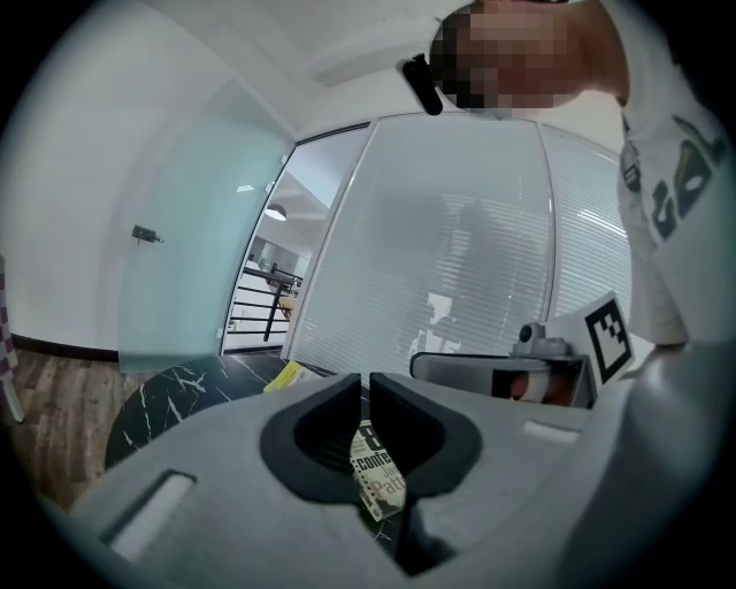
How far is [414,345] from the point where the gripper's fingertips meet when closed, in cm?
61.7

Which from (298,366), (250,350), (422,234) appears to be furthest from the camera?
(250,350)

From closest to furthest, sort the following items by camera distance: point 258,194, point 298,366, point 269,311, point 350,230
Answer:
point 298,366 → point 350,230 → point 258,194 → point 269,311

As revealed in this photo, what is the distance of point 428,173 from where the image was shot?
0.764 meters

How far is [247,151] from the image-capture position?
3.351ft

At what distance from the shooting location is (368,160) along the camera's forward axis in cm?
93.1

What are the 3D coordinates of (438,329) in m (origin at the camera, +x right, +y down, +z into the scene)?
(0.277, 0.150, 0.650)

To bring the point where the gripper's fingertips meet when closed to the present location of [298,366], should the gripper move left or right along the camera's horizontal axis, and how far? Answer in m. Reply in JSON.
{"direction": "left", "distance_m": 0.276}

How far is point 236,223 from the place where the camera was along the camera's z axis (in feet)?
3.906

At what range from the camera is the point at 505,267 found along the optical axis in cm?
58.0

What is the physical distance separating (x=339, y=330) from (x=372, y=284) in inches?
10.66

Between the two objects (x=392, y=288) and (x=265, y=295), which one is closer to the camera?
(x=392, y=288)

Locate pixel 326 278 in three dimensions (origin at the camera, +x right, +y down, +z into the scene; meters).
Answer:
(-0.224, -0.067, 0.898)

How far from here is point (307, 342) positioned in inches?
34.73

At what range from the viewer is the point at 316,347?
2.806ft

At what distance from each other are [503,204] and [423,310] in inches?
23.44

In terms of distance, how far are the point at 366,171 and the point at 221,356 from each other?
1.166 meters

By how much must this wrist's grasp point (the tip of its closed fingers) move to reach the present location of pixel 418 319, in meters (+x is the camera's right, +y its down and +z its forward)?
(0.194, 0.059, 0.579)

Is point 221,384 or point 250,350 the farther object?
point 250,350

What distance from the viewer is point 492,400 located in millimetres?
64

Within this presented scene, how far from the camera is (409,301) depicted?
71.3cm

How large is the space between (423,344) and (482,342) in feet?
0.749

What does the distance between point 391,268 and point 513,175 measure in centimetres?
76.1

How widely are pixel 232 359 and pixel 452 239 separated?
98.9 centimetres

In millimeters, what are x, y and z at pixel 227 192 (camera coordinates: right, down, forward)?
(-1107, -777, 1027)

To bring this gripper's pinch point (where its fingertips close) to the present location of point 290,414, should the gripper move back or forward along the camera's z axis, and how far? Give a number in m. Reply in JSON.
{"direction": "back", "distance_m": 0.049}

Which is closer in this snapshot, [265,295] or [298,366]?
[298,366]
